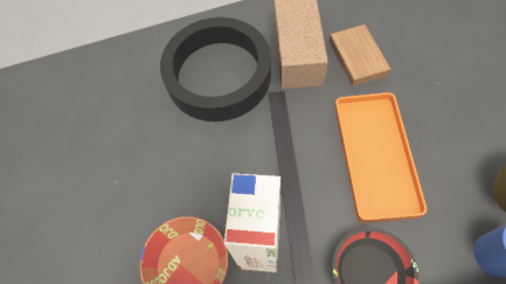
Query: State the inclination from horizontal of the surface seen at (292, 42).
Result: 0°
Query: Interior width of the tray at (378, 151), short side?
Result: 4.7 cm
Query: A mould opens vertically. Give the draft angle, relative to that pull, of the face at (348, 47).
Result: 90°
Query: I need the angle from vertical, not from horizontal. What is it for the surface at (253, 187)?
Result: 90°
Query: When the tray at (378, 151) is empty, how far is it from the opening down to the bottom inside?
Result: 0.8 cm
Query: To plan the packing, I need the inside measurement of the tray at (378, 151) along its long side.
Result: 10.3 cm
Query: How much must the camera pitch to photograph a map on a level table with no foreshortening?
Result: 26°
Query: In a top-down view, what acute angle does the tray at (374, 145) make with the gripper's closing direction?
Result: 85°
